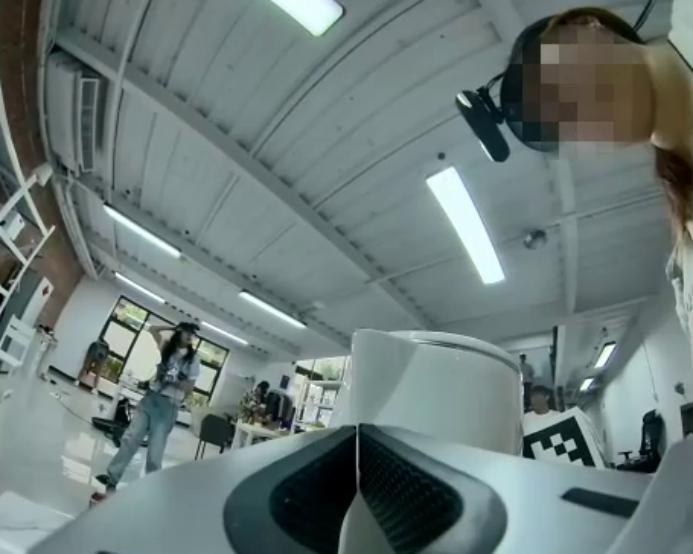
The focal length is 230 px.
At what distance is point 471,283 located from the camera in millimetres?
2739

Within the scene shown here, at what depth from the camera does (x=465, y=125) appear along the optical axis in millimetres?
1444

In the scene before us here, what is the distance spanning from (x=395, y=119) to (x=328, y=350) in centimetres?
486.3

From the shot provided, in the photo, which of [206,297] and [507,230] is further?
[206,297]

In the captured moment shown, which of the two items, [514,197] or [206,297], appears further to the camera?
[206,297]

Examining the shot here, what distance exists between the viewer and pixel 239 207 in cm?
253.3

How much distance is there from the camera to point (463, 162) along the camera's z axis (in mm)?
1660

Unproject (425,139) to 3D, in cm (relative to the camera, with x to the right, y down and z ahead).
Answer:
(59.4, -108.1, 160.7)

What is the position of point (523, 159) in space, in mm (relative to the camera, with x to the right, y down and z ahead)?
(1390, -997, 1479)

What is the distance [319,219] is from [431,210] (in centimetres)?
112.3

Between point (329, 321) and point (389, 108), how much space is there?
3.671 m

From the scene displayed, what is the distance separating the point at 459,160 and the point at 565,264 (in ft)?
5.925

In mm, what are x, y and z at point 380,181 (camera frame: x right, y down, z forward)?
(292, -857, 1988)

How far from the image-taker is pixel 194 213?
106.09 inches

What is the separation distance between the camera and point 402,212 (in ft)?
7.166

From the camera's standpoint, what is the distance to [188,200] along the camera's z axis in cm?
252.6

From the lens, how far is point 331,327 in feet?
15.303

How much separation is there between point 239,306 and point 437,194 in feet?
14.776

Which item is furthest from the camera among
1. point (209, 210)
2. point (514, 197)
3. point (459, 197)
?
point (209, 210)

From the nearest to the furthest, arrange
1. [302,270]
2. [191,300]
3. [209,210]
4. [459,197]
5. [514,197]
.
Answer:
[459,197] < [514,197] < [209,210] < [302,270] < [191,300]

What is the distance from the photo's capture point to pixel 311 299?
152.68 inches

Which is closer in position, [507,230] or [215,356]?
[507,230]

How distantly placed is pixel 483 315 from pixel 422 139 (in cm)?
281.9
